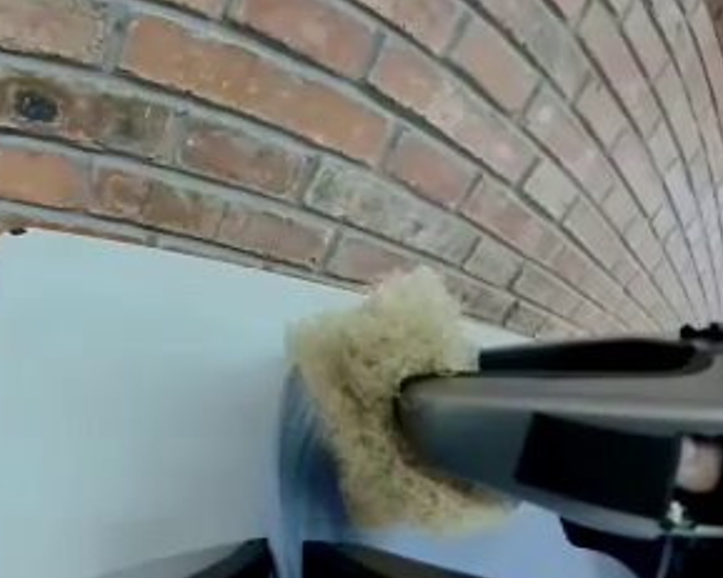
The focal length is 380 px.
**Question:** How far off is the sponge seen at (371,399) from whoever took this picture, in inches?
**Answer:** Around 4.7 in.

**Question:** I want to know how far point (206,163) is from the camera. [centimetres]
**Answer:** Around 30.5 cm.

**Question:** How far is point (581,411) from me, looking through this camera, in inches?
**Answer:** Around 3.0 in.

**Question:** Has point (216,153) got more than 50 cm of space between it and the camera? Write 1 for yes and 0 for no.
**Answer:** 0

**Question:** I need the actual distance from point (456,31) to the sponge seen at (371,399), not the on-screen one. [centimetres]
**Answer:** Around 35.2 cm.

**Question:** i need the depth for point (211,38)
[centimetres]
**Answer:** Around 25.1 cm.

